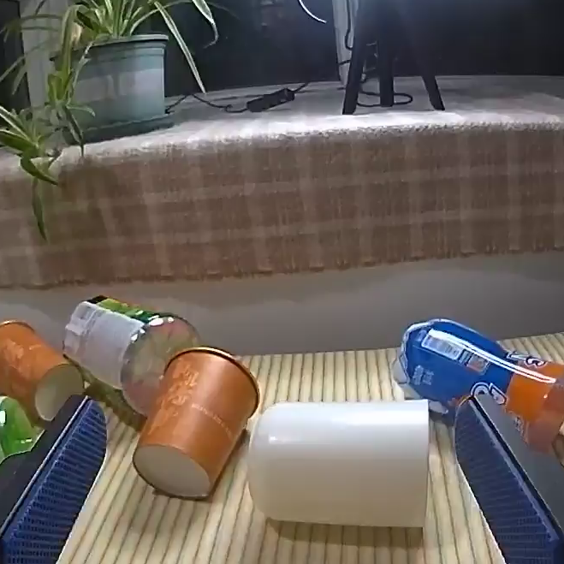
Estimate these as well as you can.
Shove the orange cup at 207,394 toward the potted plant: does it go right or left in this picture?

Left.

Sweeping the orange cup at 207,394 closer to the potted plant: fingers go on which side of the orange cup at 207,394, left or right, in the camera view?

Right.

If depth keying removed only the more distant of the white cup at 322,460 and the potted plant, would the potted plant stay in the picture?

No.

